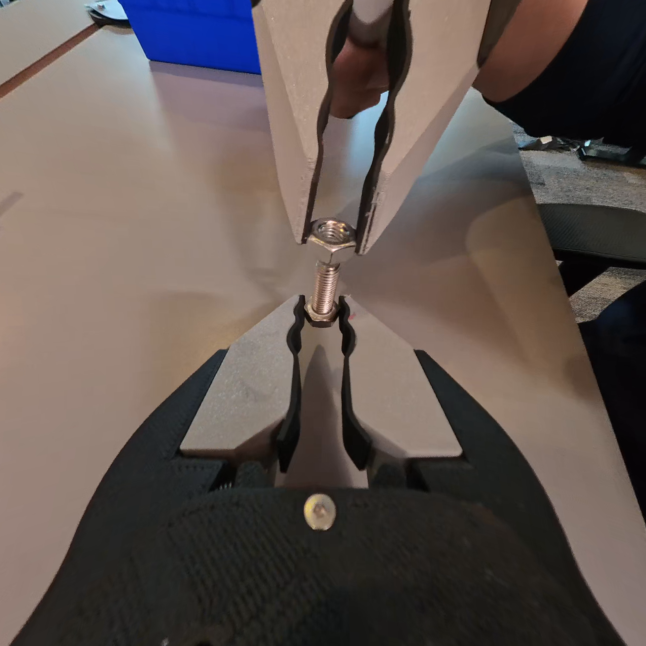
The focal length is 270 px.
Could you check if the blue bin at (195, 35) is closer to the camera than 190 millimetres?
no
Need the closer of the silver bolt at (325, 292) and the grey table at (122, 209) to the camera.
silver bolt
The silver hex nut at (331, 239) — depth in millimeters? Digits only.
93
What's the range from the camera to pixel (78, 361) in millimeters? Digits only.
170
Looking at this photo, what's the depth of pixel (512, 431) in millimeters? Digits only.
162
what is distance between the silver bolt at (325, 292) and the blue bin at (195, 35)
Report lengths in millimeters. Digits only.
428
In three-dimensional space, how far apart are the silver hex nut at (331, 239) and pixel (62, 2) in millimeters? Digits only.
738
So how far is pixel (78, 361) from the grey table at (122, 209) in millimeters? Digits only.
138
